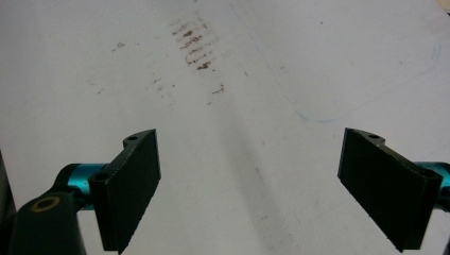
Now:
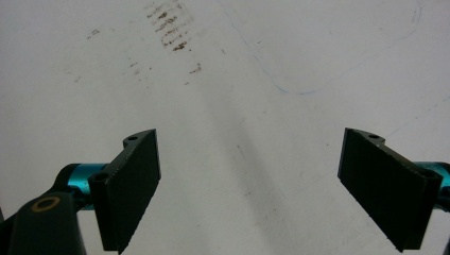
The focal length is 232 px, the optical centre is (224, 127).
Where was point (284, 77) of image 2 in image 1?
[305, 103]
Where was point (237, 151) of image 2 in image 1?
[255, 174]
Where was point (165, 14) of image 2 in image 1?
[190, 32]
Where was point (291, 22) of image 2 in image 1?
[314, 50]
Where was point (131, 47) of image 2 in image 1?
[155, 63]
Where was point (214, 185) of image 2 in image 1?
[232, 206]
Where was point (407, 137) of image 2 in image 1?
hidden
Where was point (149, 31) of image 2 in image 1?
[173, 48]
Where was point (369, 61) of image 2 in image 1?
[388, 94]
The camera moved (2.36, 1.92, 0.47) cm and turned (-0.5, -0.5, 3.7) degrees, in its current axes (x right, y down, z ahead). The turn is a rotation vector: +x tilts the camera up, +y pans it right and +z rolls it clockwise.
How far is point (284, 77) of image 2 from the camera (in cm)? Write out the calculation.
Match in image 1: (305, 103)
Lens distortion: small
Corrected for the turn = (305, 103) rotated by (0.5, 0.5, -3.7) degrees = (306, 96)
Shift in x = 306 - 284 = 22 px
Pixels from centre = 306 - 224 = 82 px
Depth = (focal length * move right - pixels from centre * move ahead) / shift = (232 * 2.36 - 82 * 0.47) / 22 = (547.52 - 38.54) / 22 = 508.98 / 22 = 23.1 cm
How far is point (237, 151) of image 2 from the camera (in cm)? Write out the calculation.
Match in image 1: (255, 174)
Lens distortion: small
Corrected for the turn = (255, 174) rotated by (0.5, 0.5, -3.7) degrees = (260, 170)
Shift in x = 260 - 237 = 23 px
Pixels from centre = 260 - 224 = 36 px
Depth = (focal length * move right - pixels from centre * move ahead) / shift = (232 * 2.36 - 36 * 0.47) / 23 = (547.52 - 16.92) / 23 = 530.6 / 23 = 23.1 cm
